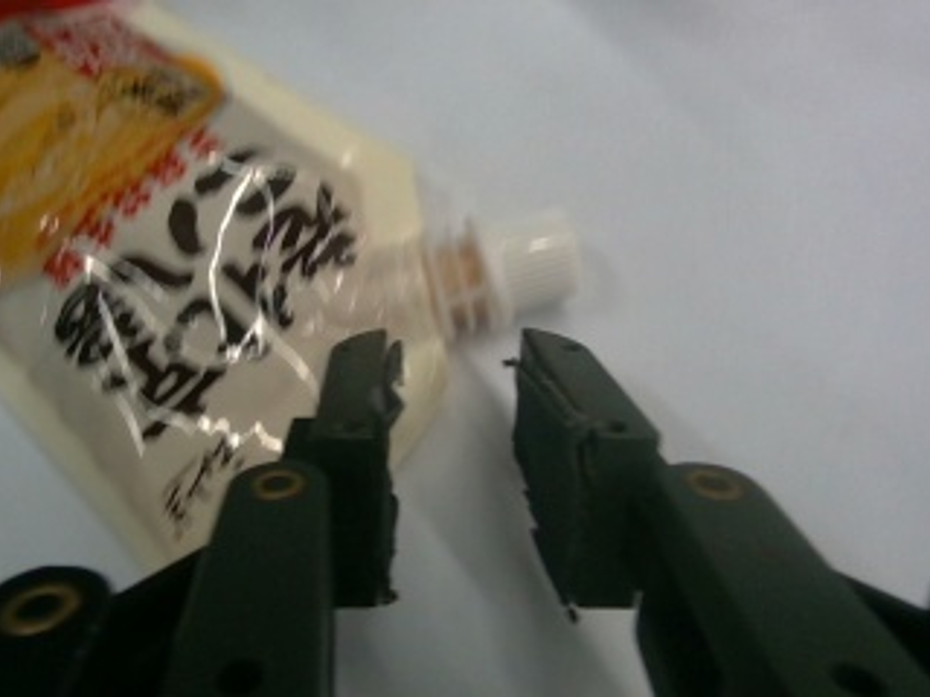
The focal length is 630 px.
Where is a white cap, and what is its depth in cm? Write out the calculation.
Pixel: (527, 248)
Endpoints: (489, 276), (575, 249)
Size in pixels = √((575 - 489)² + (276 - 249)²) = 90 px
Physical size ≈ 1.9 cm
Depth = focal length · physical size / size in pixels = 630 · 1.9 / 90 = 13.3 cm
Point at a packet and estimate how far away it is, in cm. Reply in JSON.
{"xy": [140, 225], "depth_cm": 12.5}
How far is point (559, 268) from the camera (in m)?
0.129
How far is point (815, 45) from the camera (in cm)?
15.4
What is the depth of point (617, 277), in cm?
13.5
